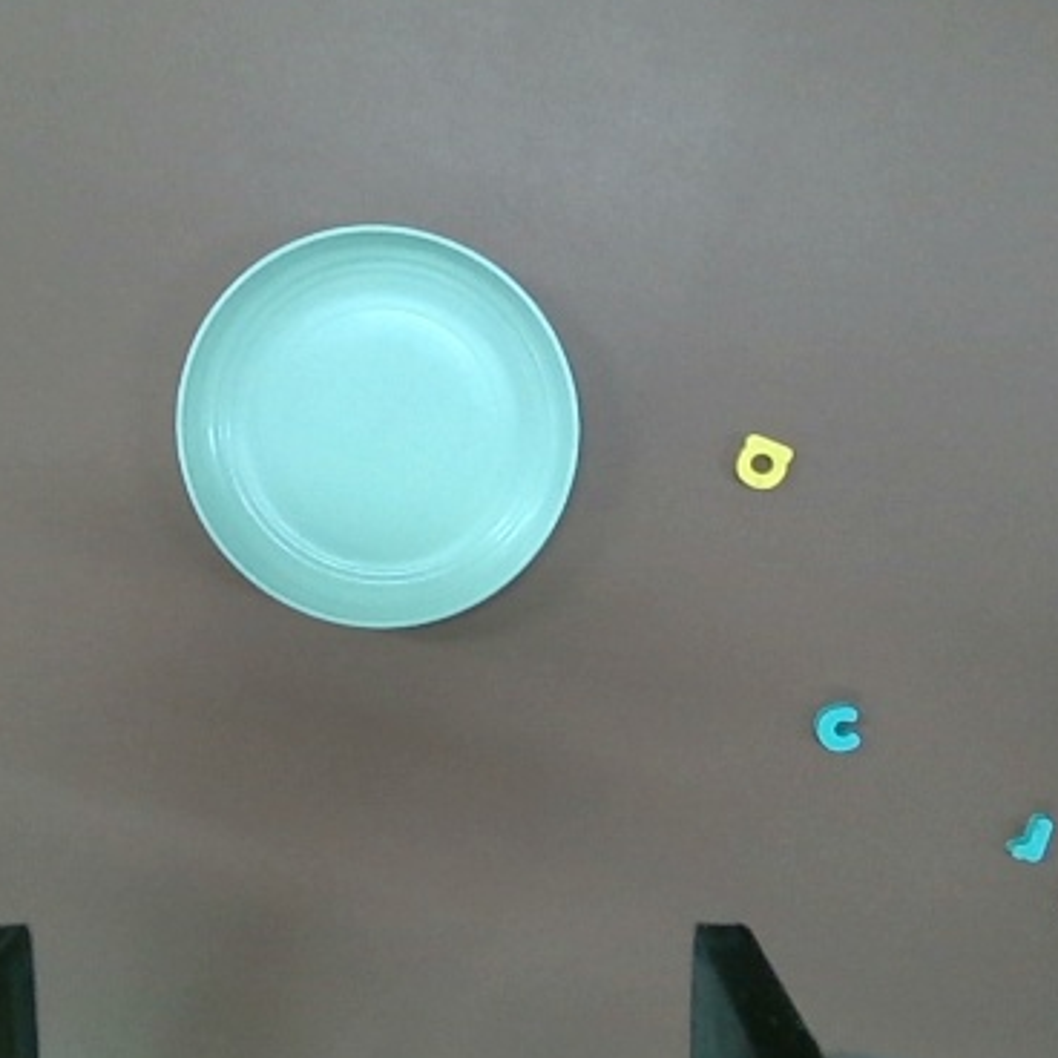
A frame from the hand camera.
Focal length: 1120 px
the plate at 380,415 width (real) = 0.196 m
sensor-to-plate at 380,415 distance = 0.561 m
